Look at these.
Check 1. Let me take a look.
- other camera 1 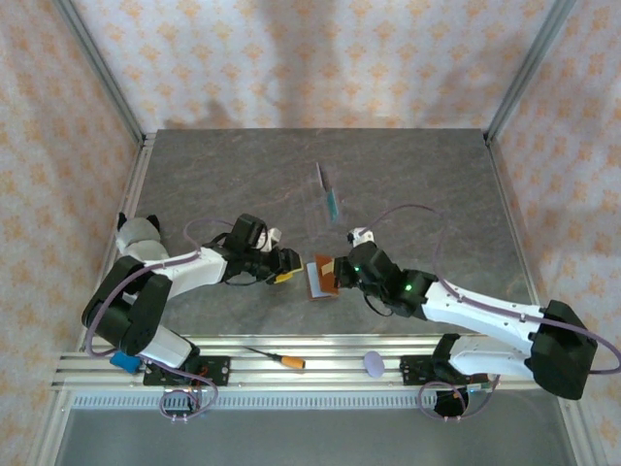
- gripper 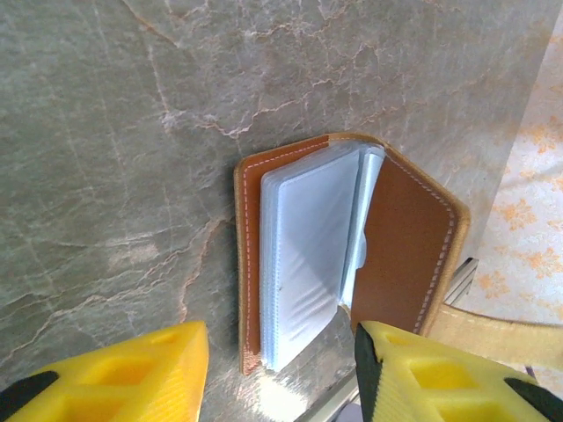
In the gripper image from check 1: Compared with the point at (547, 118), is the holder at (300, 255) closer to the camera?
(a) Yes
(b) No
a
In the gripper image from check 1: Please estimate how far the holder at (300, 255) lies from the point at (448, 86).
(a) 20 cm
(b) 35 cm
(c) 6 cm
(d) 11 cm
a
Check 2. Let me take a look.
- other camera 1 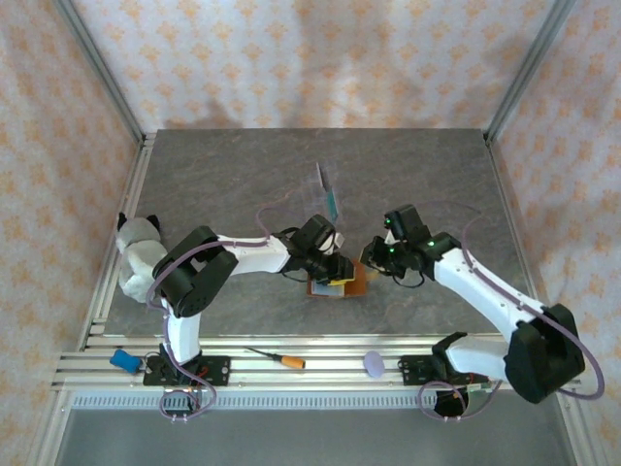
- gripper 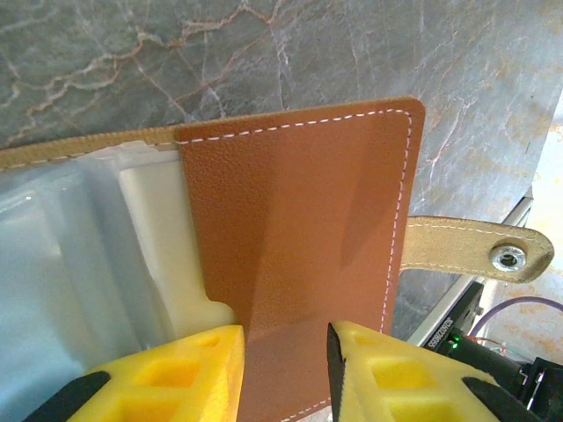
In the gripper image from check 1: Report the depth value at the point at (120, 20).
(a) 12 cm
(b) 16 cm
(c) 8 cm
c
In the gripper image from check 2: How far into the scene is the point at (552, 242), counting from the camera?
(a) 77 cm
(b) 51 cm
b
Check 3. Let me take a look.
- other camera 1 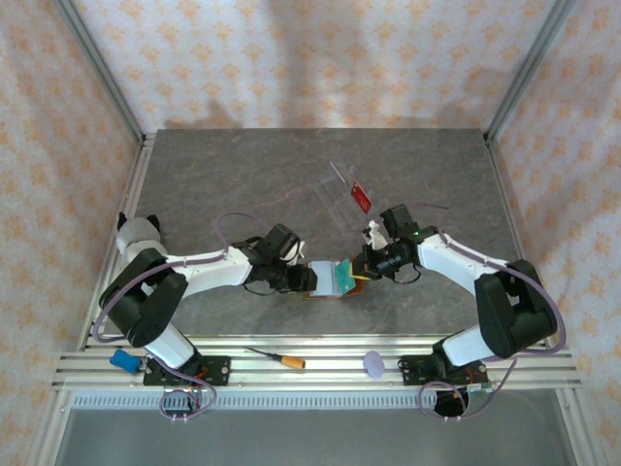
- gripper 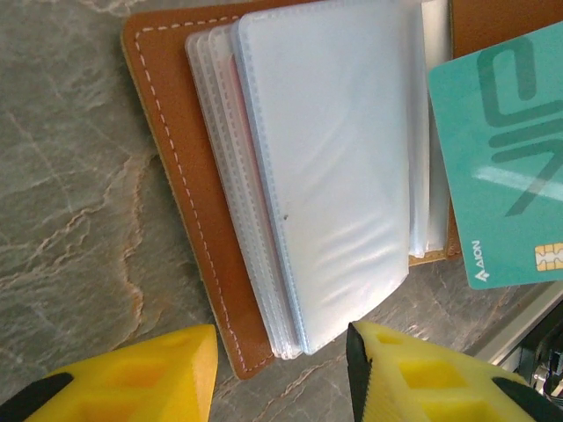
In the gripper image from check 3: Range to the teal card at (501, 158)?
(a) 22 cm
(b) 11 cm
b
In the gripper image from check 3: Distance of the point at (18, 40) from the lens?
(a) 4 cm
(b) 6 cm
b
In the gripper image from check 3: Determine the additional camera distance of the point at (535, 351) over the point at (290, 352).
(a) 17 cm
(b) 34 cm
a
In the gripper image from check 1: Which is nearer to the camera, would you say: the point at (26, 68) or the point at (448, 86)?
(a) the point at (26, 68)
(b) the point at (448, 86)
a
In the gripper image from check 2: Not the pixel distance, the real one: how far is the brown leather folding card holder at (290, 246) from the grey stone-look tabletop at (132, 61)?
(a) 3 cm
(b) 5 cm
b
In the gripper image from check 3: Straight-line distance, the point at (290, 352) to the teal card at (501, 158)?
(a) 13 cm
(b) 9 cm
b
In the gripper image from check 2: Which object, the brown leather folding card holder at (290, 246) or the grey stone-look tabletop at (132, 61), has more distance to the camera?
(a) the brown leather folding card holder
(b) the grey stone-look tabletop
a
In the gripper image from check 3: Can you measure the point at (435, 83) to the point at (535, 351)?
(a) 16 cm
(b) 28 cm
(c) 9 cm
b
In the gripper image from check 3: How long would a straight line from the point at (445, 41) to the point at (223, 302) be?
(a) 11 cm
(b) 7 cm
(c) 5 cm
a
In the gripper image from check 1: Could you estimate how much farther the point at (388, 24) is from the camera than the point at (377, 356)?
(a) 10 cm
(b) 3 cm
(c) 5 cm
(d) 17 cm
a
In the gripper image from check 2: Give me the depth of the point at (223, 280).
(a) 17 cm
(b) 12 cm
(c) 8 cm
c
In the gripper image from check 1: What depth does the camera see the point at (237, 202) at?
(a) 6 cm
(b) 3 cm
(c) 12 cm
c
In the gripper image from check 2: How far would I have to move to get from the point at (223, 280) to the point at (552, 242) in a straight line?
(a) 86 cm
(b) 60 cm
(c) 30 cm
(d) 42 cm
b
